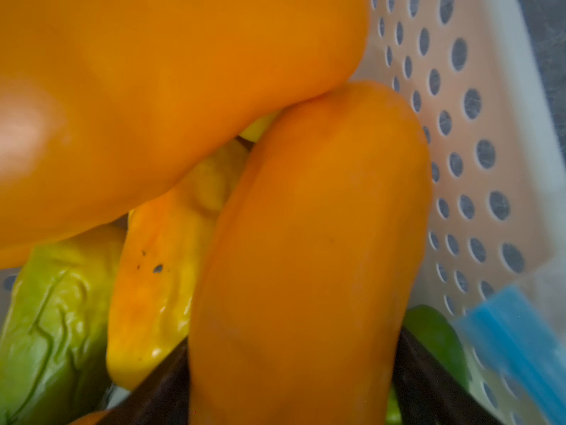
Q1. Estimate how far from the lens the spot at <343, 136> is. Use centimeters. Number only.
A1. 6.8

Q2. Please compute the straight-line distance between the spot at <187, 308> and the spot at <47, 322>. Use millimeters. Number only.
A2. 70

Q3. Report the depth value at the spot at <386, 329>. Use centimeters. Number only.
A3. 7.2

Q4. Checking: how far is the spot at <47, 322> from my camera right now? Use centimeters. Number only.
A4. 11.1

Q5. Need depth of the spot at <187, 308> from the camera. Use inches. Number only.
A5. 3.7

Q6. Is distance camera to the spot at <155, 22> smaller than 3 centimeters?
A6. no

